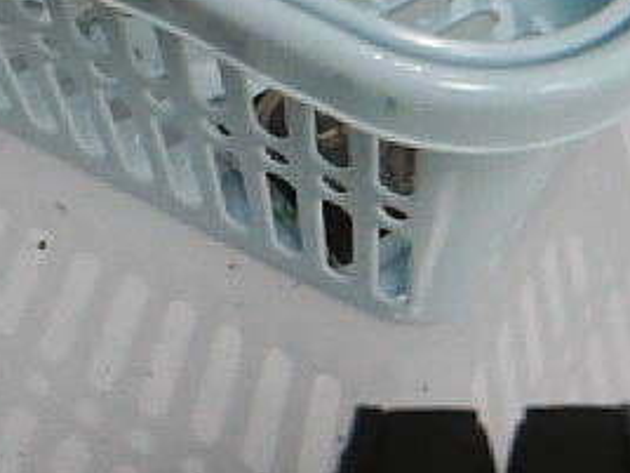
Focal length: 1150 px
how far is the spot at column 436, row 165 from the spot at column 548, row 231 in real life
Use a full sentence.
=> The spot at column 548, row 231 and the spot at column 436, row 165 are 15.3 centimeters apart.
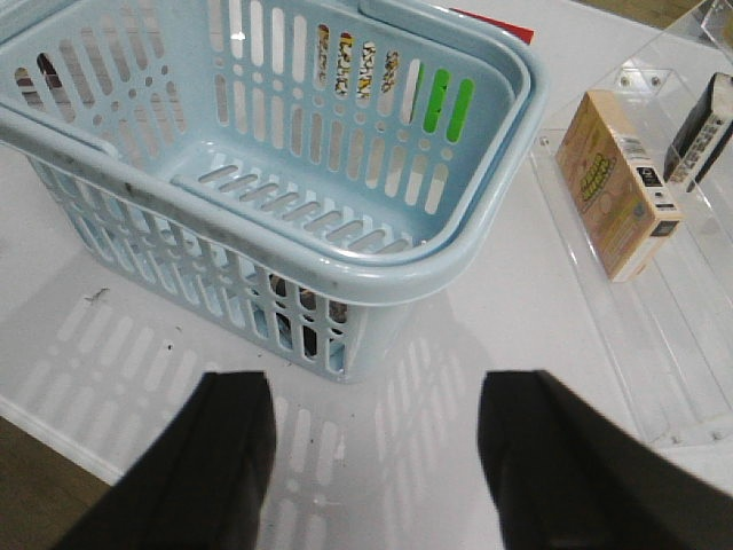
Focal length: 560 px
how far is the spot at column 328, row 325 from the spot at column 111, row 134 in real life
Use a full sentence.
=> The spot at column 111, row 134 and the spot at column 328, row 325 are 24.4 centimeters apart.
